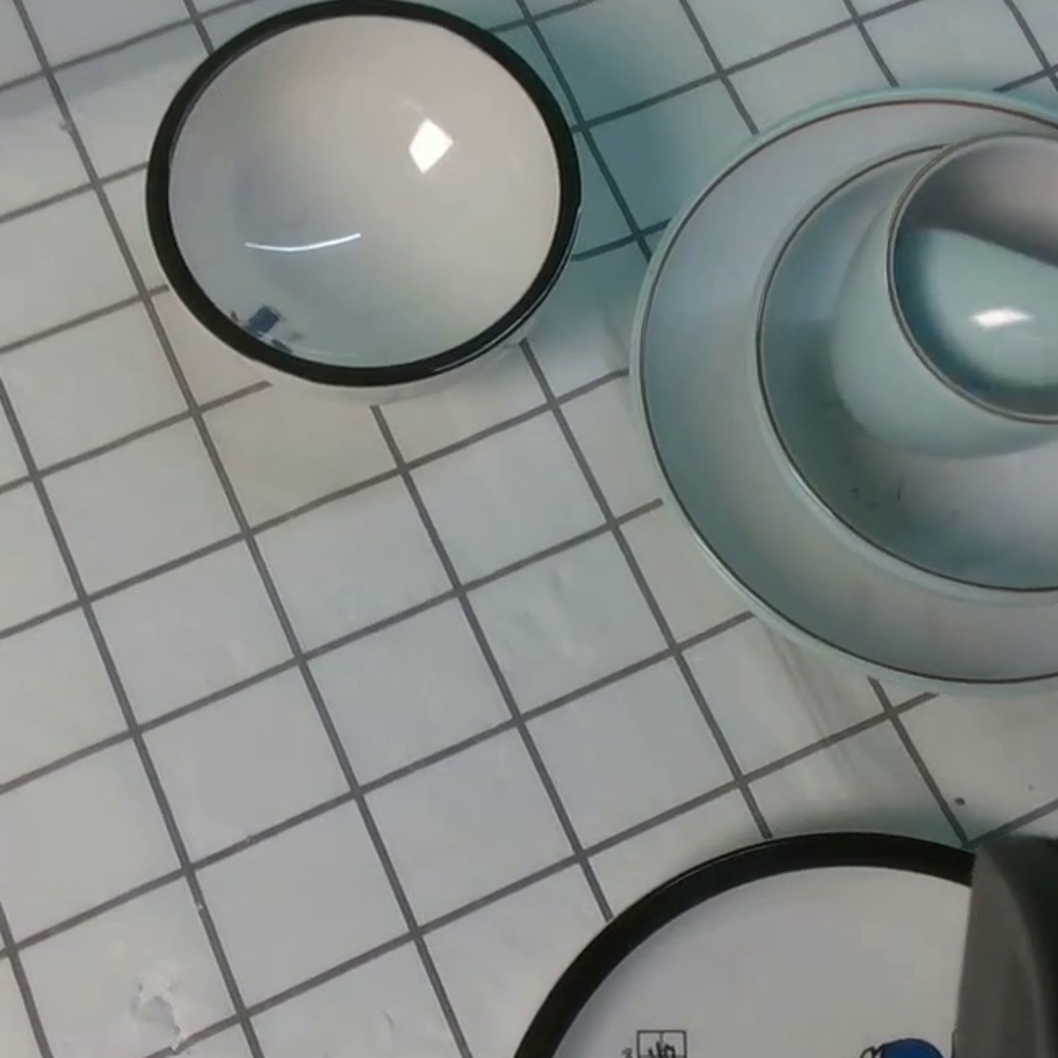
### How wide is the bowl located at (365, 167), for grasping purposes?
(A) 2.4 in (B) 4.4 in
(B)

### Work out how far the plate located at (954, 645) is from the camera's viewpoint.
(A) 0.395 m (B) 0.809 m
(A)

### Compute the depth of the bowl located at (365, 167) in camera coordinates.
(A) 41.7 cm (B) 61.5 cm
(A)

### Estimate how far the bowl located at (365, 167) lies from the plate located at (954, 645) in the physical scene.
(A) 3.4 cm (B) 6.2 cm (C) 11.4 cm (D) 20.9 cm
(D)

